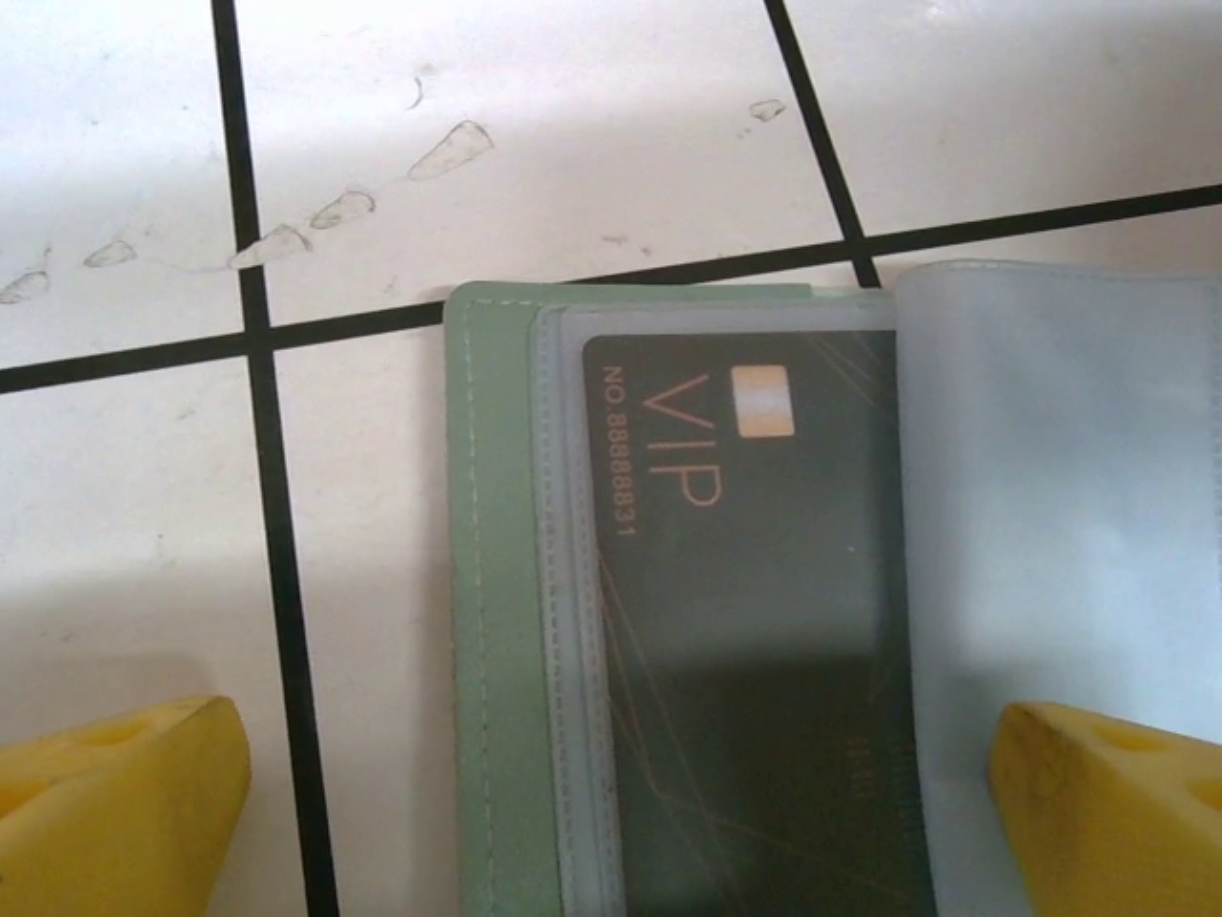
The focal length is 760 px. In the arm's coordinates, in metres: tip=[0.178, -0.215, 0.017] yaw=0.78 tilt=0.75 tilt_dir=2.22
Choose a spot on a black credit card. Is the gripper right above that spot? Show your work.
Black credit card: at (764, 612)
Where the gripper would land: (614, 736)
Error right in the image ≈ 0.020 m
Error up in the image ≈ 0.016 m
Image right, in the arm's axes = (cos(yaw), sin(yaw)) = (cos(0.78), sin(0.78)) = (0.711, 0.703)
Image up, in the arm's axes = (-sin(yaw), cos(yaw)) = (-0.703, 0.711)
Move = error right · image right + error up · image up = 0.020 · (0.711, 0.703) + 0.016 · (-0.703, 0.711) = (0.003, 0.025) m
Target = tip + move = (0.178, -0.215) + (0.003, 0.025) = (0.181, -0.190) m
Distance to move = √(0.003² + 0.025²) = 0.025 m
Lined up (within 0.02 m)? 0.025 ≥ 0.02, so no
